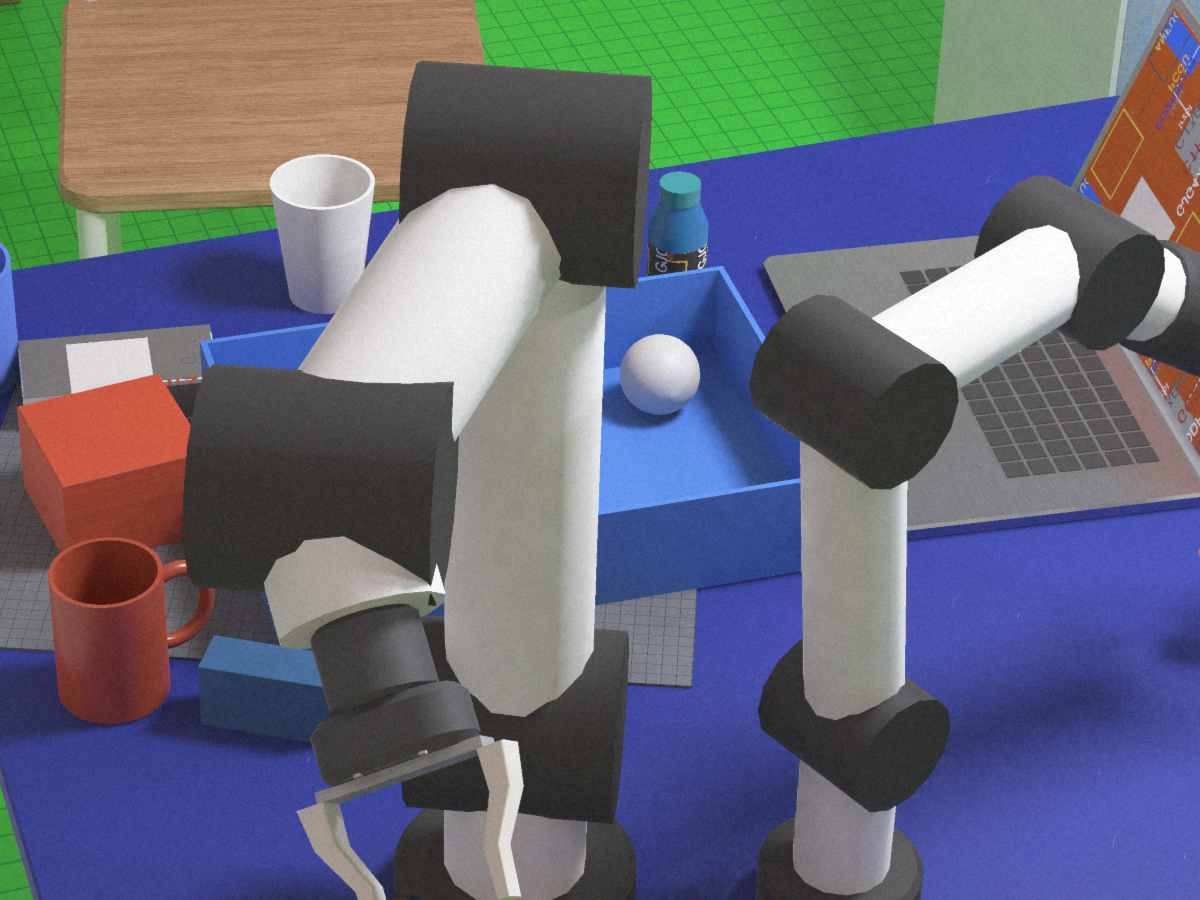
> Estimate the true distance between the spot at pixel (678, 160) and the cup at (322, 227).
About 184 centimetres.
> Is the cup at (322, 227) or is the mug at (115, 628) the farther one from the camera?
I think the cup.
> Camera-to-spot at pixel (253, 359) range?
Around 233 centimetres.
